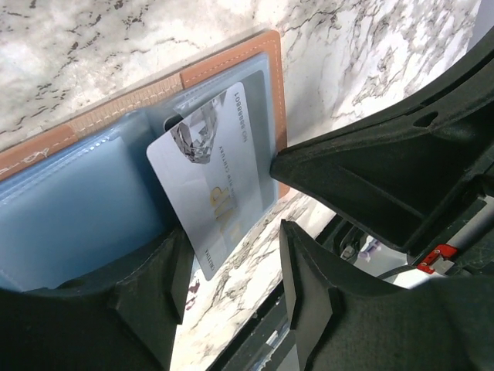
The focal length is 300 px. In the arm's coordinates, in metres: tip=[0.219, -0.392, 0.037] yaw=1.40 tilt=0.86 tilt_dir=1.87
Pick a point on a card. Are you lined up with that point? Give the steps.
Card: at (203, 161)
Spot straight below the gripper: (224, 220)
Offset right in the picture ≈ -0.013 m
Offset up in the picture ≈ 0.037 m
Picture right, in the arm's axes = (cos(yaw), sin(yaw)) = (cos(1.40), sin(1.40)) = (0.170, 0.985)
Picture up, in the arm's axes = (-sin(yaw), cos(yaw)) = (-0.985, 0.170)
Move = offset right * picture right + offset up * picture up = -0.013 * (0.170, 0.985) + 0.037 * (-0.985, 0.170) = (-0.039, -0.007) m
Goal = tip + move = (0.219, -0.392) + (-0.039, -0.007) = (0.180, -0.399) m
Distance to move = sqrt((-0.039)^2 + (-0.007)^2) = 0.040 m
Lined up (within 0.02 m)? 0.040 >= 0.02, so no
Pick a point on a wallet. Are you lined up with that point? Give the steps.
Wallet: at (85, 201)
Spot straight below the gripper: (224, 220)
Offset right in the picture ≈ -0.058 m
Offset up in the picture ≈ 0.035 m
Picture right, in the arm's axes = (cos(yaw), sin(yaw)) = (cos(1.40), sin(1.40)) = (0.170, 0.985)
Picture up, in the arm's axes = (-sin(yaw), cos(yaw)) = (-0.985, 0.170)
Move = offset right * picture right + offset up * picture up = -0.058 * (0.170, 0.985) + 0.035 * (-0.985, 0.170) = (-0.044, -0.051) m
Goal = tip + move = (0.219, -0.392) + (-0.044, -0.051) = (0.175, -0.443) m
Distance to move = sqrt((-0.044)^2 + (-0.051)^2) = 0.067 m
Lined up (within 0.02 m)? 0.067 >= 0.02, so no
